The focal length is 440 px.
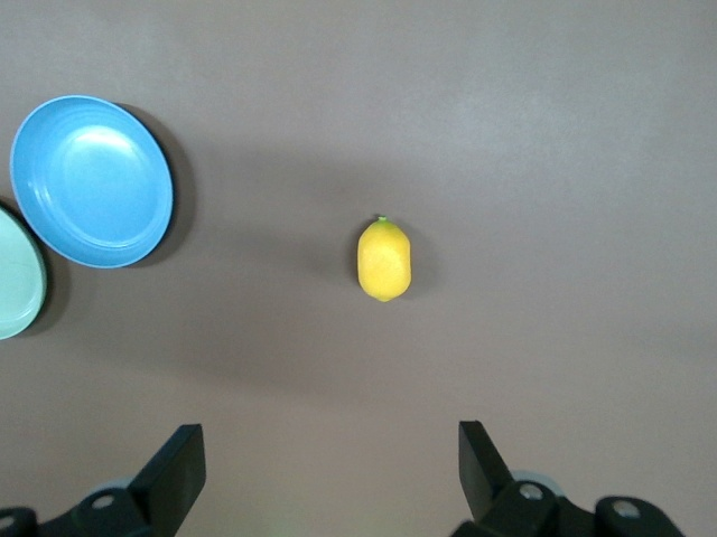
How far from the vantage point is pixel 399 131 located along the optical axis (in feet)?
1.533

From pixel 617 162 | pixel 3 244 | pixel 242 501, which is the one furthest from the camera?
pixel 242 501

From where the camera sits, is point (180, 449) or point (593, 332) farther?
point (593, 332)

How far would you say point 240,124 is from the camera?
48.4 cm

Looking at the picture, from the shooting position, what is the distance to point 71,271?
558 mm

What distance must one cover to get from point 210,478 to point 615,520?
2.126 feet

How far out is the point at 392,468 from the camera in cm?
58.3

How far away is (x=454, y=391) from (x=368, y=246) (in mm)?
226

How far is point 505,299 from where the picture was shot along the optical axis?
1.650ft

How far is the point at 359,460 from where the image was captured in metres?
0.586

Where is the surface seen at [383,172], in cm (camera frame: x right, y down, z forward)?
(2.5, -10.8, 48.1)

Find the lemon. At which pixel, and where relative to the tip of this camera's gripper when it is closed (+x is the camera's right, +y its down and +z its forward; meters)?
(385, 258), offset (0.036, -0.071, 0.282)

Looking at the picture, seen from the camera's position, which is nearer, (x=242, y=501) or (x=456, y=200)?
(x=456, y=200)

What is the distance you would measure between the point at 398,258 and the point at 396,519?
0.397 meters

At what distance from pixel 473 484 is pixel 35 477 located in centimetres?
79.7

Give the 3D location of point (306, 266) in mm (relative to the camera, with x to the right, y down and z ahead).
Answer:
(-66, -4, 521)

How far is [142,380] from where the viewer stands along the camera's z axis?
59.1 centimetres

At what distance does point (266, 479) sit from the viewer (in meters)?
0.612
